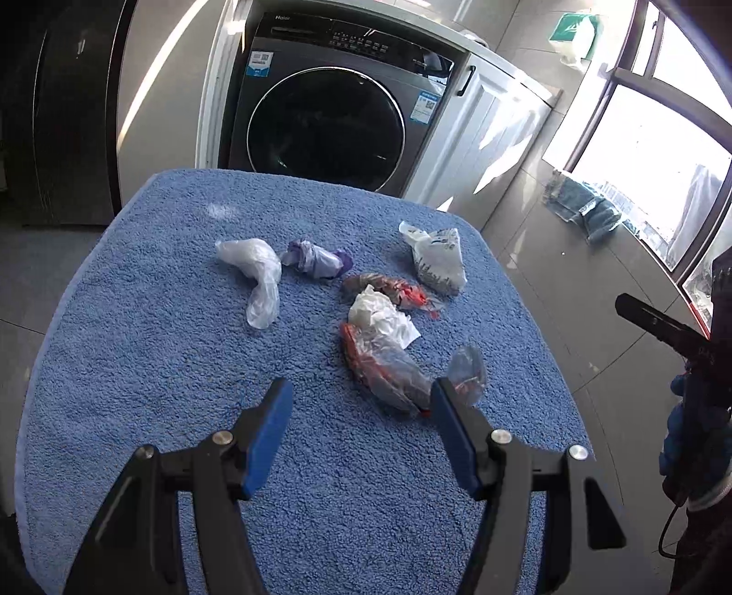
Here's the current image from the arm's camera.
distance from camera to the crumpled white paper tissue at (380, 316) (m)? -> 0.229 m
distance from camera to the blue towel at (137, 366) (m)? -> 0.158 m
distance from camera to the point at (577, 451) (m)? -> 0.058 m
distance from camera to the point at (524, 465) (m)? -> 0.058 m
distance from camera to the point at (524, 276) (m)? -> 0.878 m
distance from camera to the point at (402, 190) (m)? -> 0.959 m
